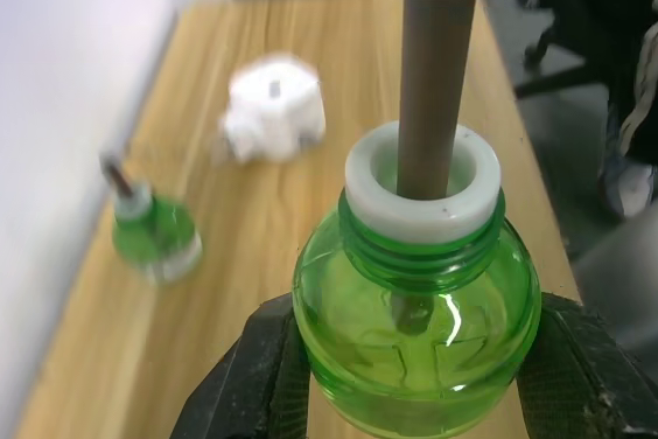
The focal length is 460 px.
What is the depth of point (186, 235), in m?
0.260
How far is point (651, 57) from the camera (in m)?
0.738
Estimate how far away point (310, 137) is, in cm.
31.7
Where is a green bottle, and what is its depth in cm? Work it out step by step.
Position in the image: (156, 238)
Opposite edges: (122, 257), (160, 196)
Apparent size = √((160 - 122)² + (257 - 196)²) = 72 px
Actual size ≈ 3.9 cm
Depth = focal length × actual size / apparent size = 460 × 3.9 / 72 = 24.9 cm
